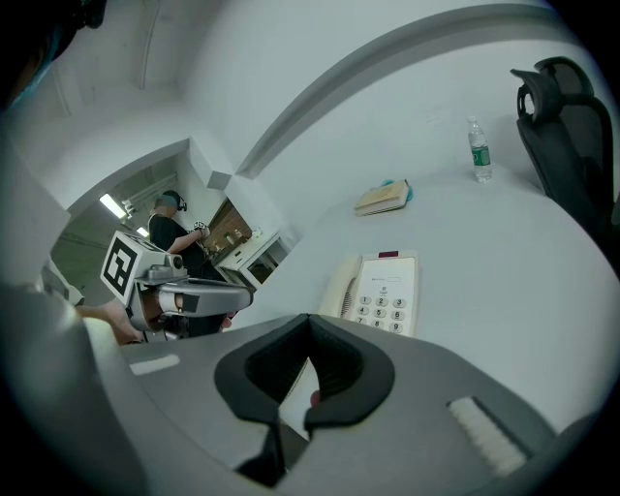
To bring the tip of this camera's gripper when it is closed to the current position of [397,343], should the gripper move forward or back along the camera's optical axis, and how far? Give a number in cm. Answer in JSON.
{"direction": "back", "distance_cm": 4.6}

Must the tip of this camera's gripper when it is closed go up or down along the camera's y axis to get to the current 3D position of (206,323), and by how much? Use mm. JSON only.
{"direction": "down", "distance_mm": 38}

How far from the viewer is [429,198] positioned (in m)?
0.443

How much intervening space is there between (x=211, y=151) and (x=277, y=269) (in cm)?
142.7

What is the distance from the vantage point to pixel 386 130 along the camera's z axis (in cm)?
63.1

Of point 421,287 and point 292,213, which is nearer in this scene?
point 421,287

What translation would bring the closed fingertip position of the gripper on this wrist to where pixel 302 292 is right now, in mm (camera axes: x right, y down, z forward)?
(-14, 88, 320)

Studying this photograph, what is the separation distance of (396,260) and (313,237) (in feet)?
1.701

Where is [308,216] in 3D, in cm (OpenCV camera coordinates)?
(-1.2, -26.6, 134.7)

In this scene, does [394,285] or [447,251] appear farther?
[447,251]

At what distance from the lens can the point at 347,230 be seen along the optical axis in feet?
1.994

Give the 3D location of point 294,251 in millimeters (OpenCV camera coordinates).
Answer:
(-78, 31, 721)

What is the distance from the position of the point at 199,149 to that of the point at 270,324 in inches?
70.05

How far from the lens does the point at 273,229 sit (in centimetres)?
153.3

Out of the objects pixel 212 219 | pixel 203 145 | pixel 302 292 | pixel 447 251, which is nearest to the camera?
pixel 447 251

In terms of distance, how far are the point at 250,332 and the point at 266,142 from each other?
136.5 cm

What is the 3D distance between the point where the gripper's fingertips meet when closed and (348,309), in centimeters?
16.5

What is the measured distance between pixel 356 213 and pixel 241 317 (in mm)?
637

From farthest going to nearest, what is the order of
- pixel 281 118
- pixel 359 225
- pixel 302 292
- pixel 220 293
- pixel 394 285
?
pixel 281 118
pixel 359 225
pixel 302 292
pixel 394 285
pixel 220 293

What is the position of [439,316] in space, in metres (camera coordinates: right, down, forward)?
(0.205, 0.113, 0.174)

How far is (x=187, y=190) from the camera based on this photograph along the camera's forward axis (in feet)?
7.988

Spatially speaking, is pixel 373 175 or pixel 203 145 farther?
pixel 203 145

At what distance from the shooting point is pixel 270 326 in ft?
0.273

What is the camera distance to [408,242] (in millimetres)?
349

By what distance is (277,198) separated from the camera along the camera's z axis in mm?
1417

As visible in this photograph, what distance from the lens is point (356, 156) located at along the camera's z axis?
81.0cm

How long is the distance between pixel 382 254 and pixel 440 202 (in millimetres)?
356
